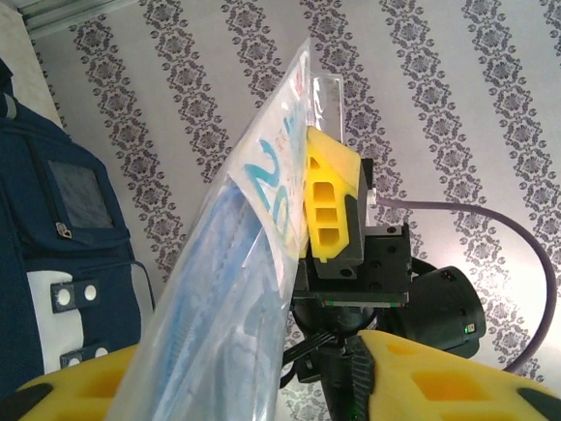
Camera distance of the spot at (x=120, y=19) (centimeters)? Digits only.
66.9

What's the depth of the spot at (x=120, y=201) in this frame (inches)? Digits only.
26.9

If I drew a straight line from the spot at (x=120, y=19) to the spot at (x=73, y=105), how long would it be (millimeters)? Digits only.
173

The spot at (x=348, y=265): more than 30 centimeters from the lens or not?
no

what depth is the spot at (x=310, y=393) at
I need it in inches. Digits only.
27.8

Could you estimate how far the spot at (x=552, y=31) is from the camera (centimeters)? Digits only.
66.8

